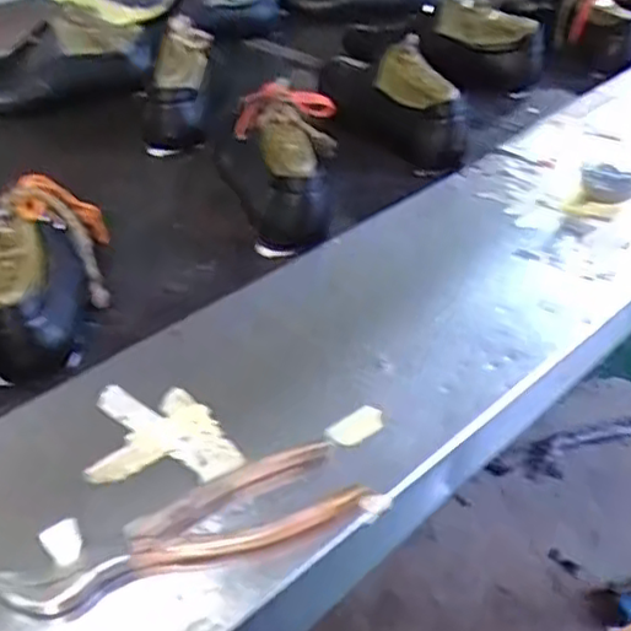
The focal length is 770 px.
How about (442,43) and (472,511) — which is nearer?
(442,43)

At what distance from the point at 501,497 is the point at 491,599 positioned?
16.1cm

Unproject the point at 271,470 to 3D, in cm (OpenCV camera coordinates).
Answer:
(-2.6, 9.2, 45.5)

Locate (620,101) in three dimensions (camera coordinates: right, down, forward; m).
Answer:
(0.340, -0.239, 0.864)

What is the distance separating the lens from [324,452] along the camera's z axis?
1.527ft

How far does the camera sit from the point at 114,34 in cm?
97.2

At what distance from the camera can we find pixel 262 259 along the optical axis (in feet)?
2.30

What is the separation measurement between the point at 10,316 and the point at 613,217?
49.6 cm

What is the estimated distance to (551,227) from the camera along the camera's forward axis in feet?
2.21

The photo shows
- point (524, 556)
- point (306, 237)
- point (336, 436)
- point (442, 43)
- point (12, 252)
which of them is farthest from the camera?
point (524, 556)

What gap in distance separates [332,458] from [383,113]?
19.02 inches

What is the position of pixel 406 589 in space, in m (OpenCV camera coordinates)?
(0.124, 0.371, 1.043)

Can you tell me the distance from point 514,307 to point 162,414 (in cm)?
27.1

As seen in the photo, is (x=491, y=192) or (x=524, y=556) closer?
(x=491, y=192)

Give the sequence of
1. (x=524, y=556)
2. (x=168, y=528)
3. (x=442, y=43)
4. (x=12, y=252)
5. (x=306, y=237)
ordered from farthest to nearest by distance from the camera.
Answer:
(x=524, y=556)
(x=442, y=43)
(x=306, y=237)
(x=12, y=252)
(x=168, y=528)

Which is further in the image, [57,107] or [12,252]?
[57,107]

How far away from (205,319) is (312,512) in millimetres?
199

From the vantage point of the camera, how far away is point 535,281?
0.60m

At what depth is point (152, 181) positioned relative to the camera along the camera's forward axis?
0.81 m

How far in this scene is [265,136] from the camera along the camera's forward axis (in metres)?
0.71

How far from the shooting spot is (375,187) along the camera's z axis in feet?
2.69

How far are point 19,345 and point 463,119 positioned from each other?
0.49 m

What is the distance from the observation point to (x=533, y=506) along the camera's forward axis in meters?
1.14
